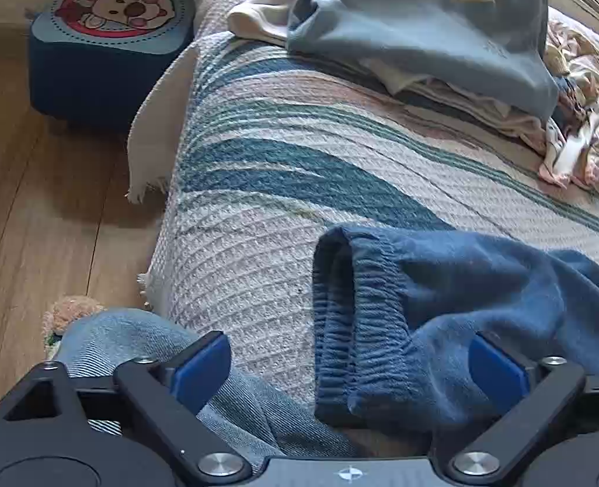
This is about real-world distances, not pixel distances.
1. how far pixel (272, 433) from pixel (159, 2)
69.2 centimeters.
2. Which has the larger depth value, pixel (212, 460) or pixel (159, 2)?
Pixel (159, 2).
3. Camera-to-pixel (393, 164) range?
30.9 centimeters.
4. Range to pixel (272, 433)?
19.1 centimeters.
